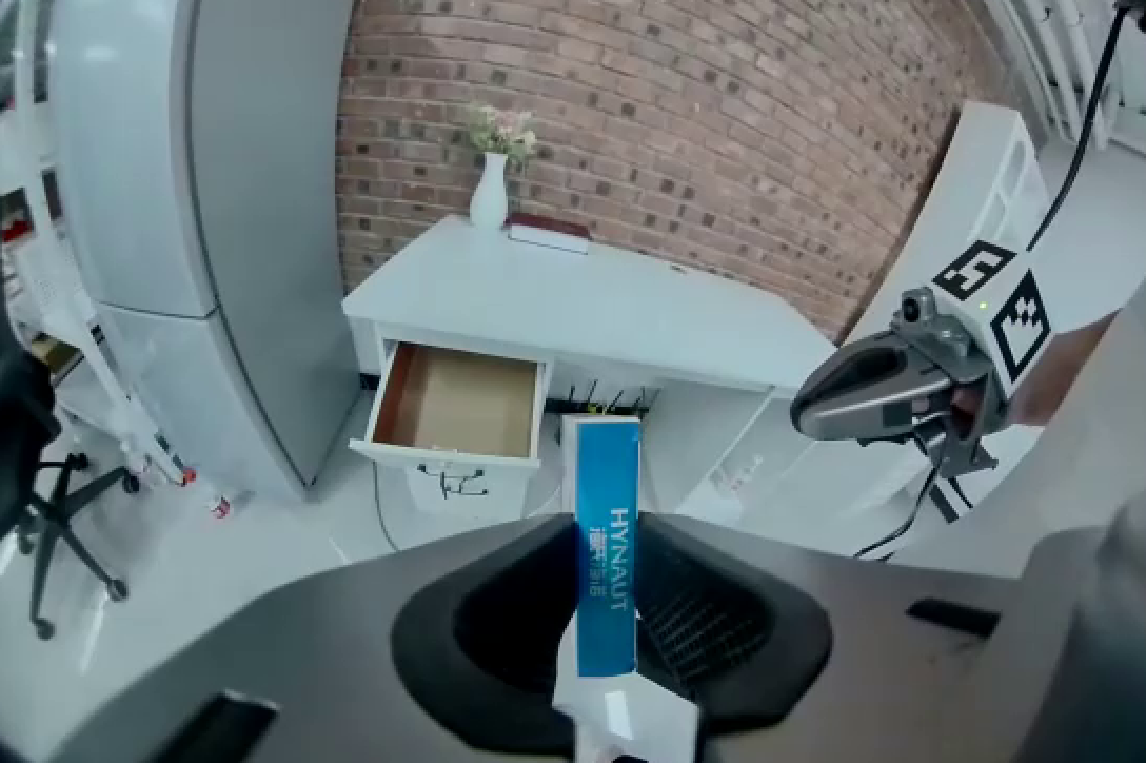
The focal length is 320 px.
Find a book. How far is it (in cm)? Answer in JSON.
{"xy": [546, 230], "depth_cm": 85.1}
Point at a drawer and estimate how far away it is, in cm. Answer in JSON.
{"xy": [451, 412], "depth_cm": 65.6}
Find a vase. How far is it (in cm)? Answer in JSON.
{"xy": [489, 197], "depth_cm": 82.0}
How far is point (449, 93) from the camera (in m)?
0.71
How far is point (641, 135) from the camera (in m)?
0.88
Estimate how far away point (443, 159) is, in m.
0.82
